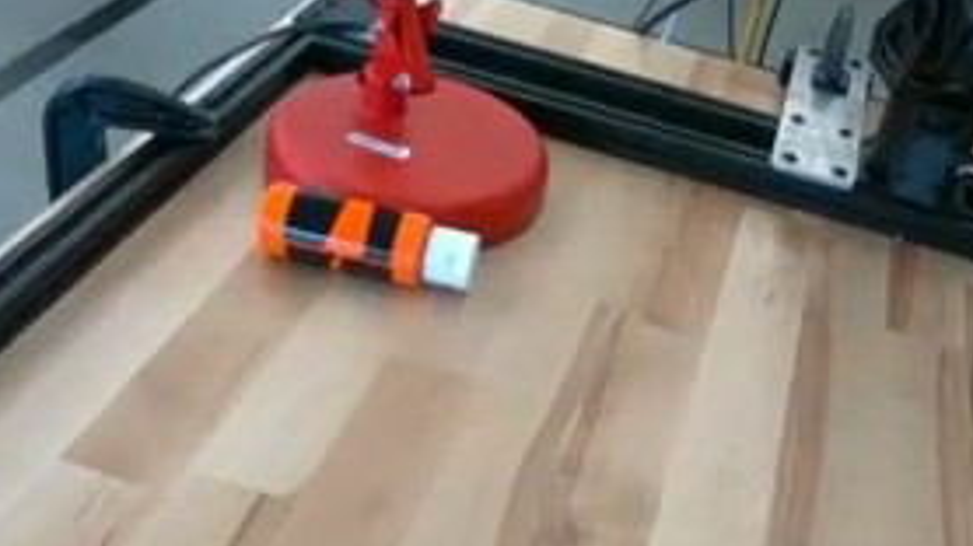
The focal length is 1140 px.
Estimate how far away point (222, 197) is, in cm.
55.8
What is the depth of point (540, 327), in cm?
53.4
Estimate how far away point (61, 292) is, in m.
0.482
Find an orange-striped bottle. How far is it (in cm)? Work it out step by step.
Position in the image: (320, 232)
Edges: (259, 215), (474, 264)
Apparent size = sqrt((474 - 259)^2 + (264 - 215)^2) = 221 px
Physical size: about 10.0 cm
Distance = focal length * physical size / apparent size = 1140 * 10.0 / 221 = 51.6 cm
